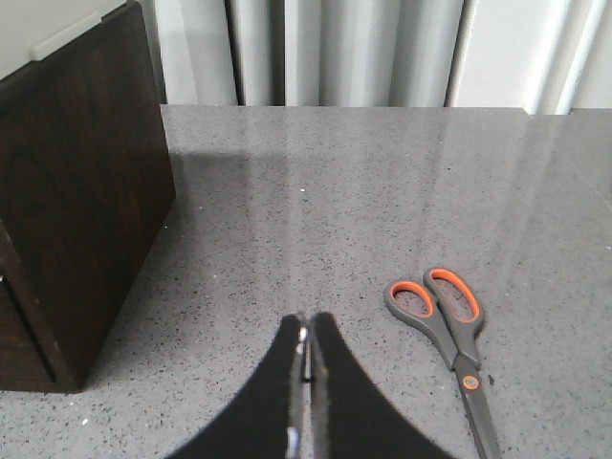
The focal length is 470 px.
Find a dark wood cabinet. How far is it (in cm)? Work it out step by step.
Pixel: (76, 191)
Opposite edges: (87, 32), (87, 377)
Apparent size = 377 - 32 = 345 px
Physical size ~ 24.5 cm
Distance from the camera = focal length * physical size / apparent size = 470 * 24.5 / 345 = 33.4 cm
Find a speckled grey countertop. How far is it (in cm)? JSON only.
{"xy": [335, 209], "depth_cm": 51.9}
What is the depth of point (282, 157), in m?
0.61
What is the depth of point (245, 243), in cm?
47.1
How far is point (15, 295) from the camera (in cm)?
27.5
